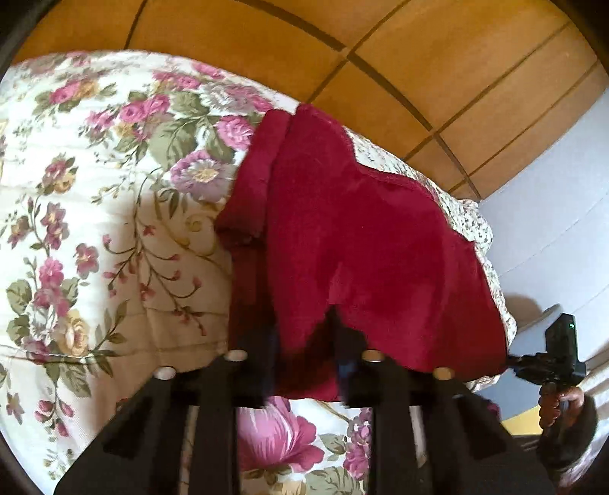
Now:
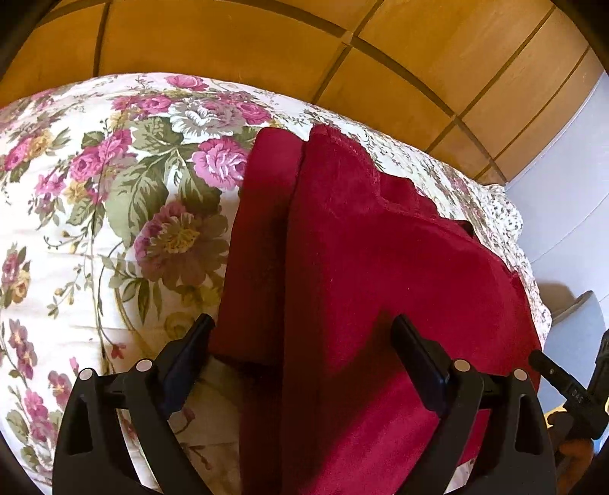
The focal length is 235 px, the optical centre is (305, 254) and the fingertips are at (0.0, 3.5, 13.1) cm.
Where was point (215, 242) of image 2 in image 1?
[228, 180]
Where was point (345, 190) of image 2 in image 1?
[319, 148]
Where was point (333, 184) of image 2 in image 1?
[311, 143]
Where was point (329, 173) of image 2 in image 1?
[308, 135]
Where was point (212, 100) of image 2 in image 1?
[230, 88]
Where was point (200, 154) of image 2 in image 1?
[222, 123]
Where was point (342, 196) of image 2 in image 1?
[317, 152]
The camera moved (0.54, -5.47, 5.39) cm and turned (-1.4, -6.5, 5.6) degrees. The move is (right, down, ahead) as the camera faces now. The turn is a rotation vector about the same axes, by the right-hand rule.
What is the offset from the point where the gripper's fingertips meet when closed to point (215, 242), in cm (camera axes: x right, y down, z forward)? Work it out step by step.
Match in image 1: (228, 180)
Lens distortion: too large to triangulate
Depth by eye ≈ 13.6 cm
Right of the camera ≈ -5.5 cm
Down from the camera ≈ -0.7 cm
From the fingertips = (right, down, depth) - fingertips = (-5.5, -0.7, 13.6) - (0.0, 3.5, 13.1) = (-5.5, -4.2, 0.5) cm
Between the fingers? no
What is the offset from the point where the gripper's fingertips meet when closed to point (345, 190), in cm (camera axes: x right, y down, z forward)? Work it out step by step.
Match in image 1: (319, 148)
Lens distortion: too large to triangulate
Depth by eye ≈ 14.0 cm
Right of the camera = (x - centre x) × depth / focal length = (345 - 305) × 14.0 / 235 = 2.4 cm
Down from the camera = (y - centre y) × depth / focal length = (190 - 254) × 14.0 / 235 = -3.8 cm
From the fingertips = (right, down, depth) - fingertips = (2.4, -3.8, 14.0) - (0.0, 3.5, 13.1) = (2.4, -7.3, 0.9) cm
Between the fingers? no
